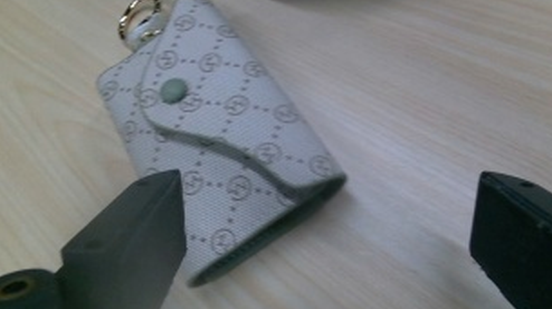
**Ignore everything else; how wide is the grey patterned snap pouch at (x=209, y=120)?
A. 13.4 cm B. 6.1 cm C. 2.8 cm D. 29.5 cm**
B

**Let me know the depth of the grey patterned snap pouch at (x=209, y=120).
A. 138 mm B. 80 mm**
A

